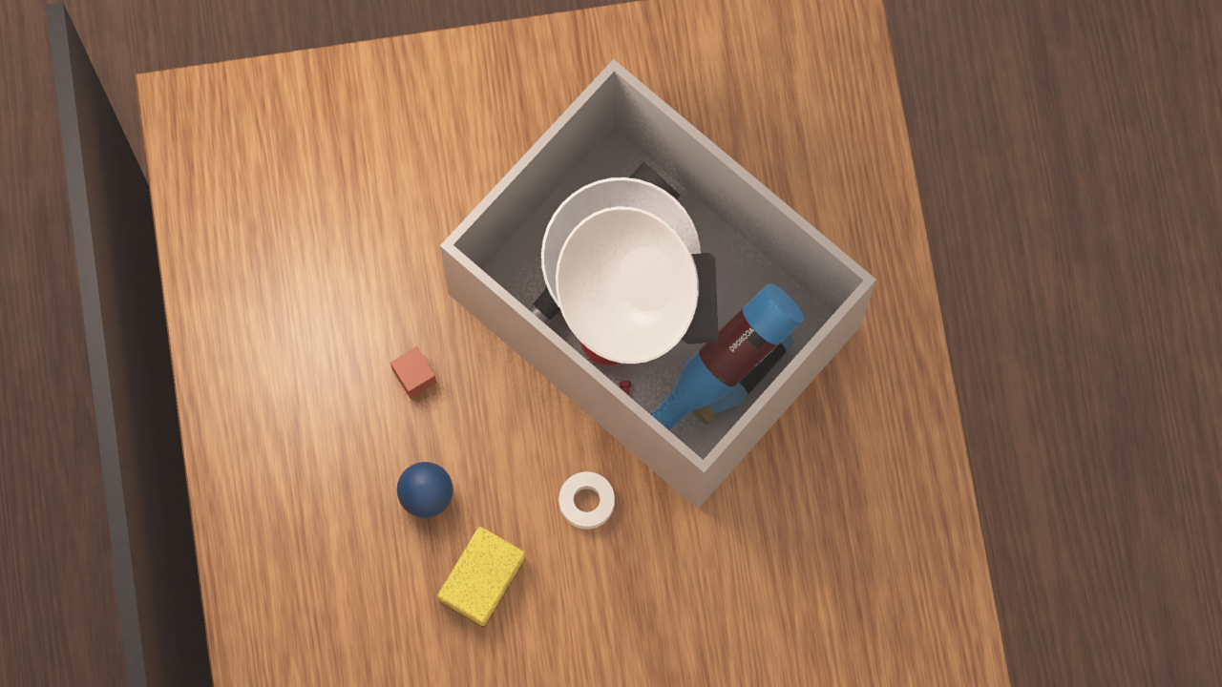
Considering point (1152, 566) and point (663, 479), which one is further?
point (1152, 566)

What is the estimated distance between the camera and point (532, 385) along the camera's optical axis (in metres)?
3.886

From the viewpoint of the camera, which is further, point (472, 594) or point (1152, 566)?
point (1152, 566)

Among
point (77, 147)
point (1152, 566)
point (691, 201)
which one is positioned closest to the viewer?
point (77, 147)

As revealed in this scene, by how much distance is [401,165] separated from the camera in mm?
3951

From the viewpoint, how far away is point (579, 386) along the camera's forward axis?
377.5 centimetres

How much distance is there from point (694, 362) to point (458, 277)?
0.961 ft

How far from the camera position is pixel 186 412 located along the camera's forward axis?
3876 mm

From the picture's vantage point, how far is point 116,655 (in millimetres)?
4594

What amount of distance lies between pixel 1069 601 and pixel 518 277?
113.4 centimetres

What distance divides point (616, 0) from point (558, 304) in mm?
1164

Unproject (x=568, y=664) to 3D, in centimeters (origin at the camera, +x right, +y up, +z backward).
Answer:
(-5.0, -37.8, -380.7)

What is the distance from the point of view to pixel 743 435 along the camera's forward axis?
12.129 feet

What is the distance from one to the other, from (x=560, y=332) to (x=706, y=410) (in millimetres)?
208

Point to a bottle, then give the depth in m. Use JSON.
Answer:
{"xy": [731, 354], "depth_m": 3.759}

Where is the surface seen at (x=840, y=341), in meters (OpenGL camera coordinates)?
(0.272, 0.003, -3.837)

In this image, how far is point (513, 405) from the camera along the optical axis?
3880 millimetres

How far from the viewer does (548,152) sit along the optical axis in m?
3.766
